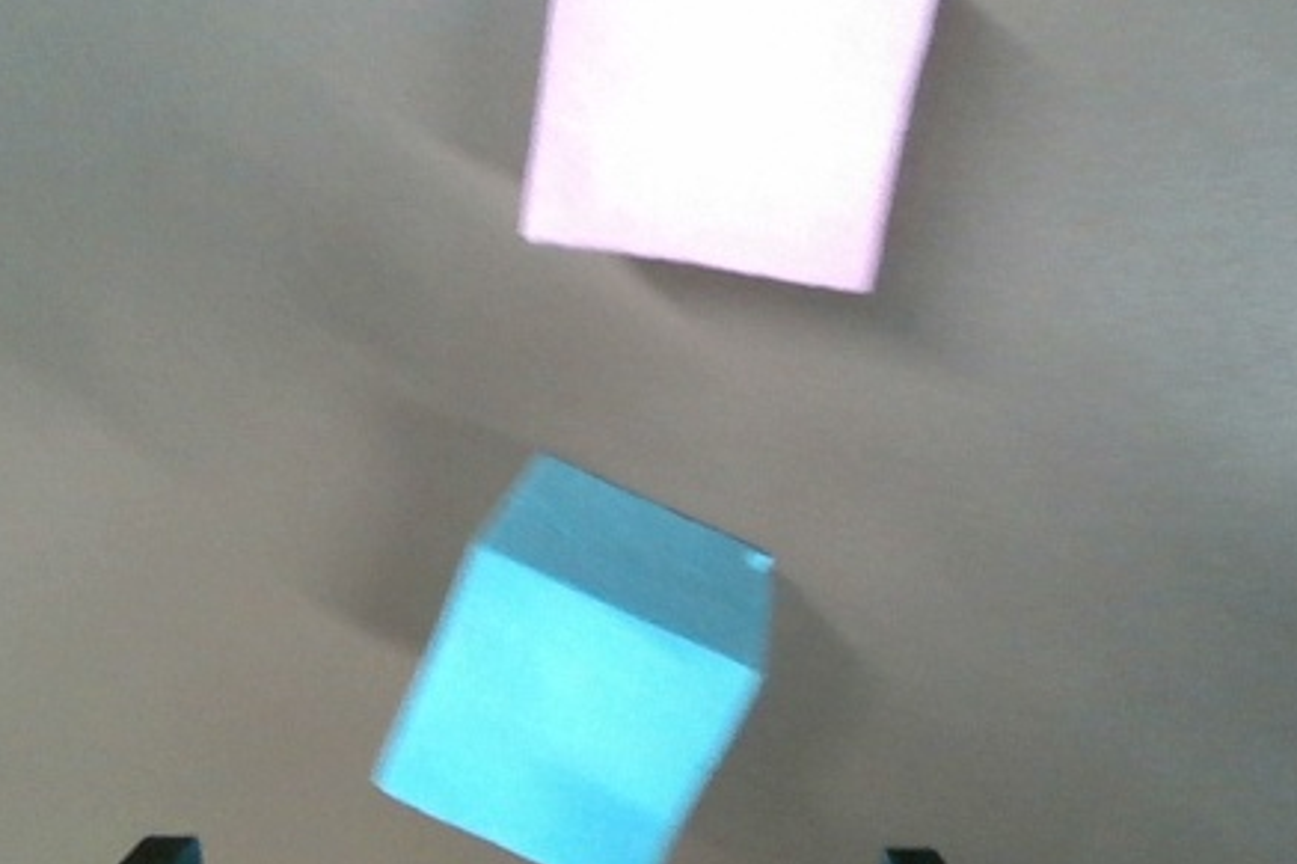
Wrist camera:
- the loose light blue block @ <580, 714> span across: 6.0 centimetres
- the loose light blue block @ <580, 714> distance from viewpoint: 22.2 centimetres
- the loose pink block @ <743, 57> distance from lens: 18.2 centimetres
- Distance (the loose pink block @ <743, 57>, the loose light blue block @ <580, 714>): 12.2 centimetres
